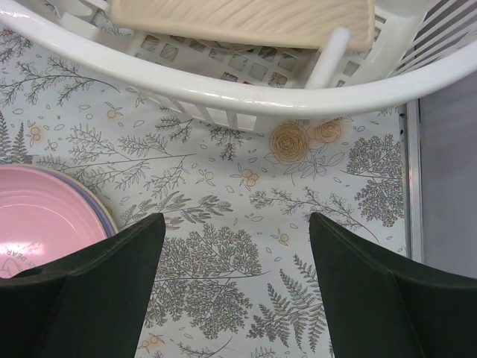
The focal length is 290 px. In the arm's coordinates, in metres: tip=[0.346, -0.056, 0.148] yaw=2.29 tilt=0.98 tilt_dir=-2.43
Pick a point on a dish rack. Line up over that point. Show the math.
Dish rack: pixel (250, 89)
Going straight down, the gripper lands at: (237, 216)
Offset right in the image ≈ 0.007 m
Offset up in the image ≈ 0.056 m
Image right, in the arm's axes = (cos(yaw), sin(yaw)) = (cos(2.29), sin(2.29)) = (-0.659, 0.752)
Image up, in the arm's axes = (-sin(yaw), cos(yaw)) = (-0.752, -0.659)
Move = offset right * image right + offset up * image up = 0.007 * (-0.659, 0.752) + 0.056 * (-0.752, -0.659) = (-0.047, -0.032) m
Target = tip + move = (0.346, -0.056) + (-0.047, -0.032) = (0.299, -0.088) m
Distance to move = sqrt((-0.047)^2 + (-0.032)^2) = 0.057 m
Lined up to begin with (within 0.02 m)? 0.057 >= 0.02, so no
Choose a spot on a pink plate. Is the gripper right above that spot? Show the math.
Pink plate: pixel (48, 223)
Going straight down, the gripper lands at: (237, 216)
Offset right in the image ≈ -0.165 m
Offset up in the image ≈ -0.007 m
Image right, in the arm's axes = (cos(yaw), sin(yaw)) = (cos(2.29), sin(2.29)) = (-0.659, 0.752)
Image up, in the arm's axes = (-sin(yaw), cos(yaw)) = (-0.752, -0.659)
Move = offset right * image right + offset up * image up = -0.165 * (-0.659, 0.752) + (-0.007) * (-0.752, -0.659) = (0.114, -0.119) m
Target = tip + move = (0.346, -0.056) + (0.114, -0.119) = (0.460, -0.175) m
Distance to move = sqrt(0.114^2 + (-0.119)^2) = 0.165 m
Lined up (within 0.02 m)? 0.165 >= 0.02, so no
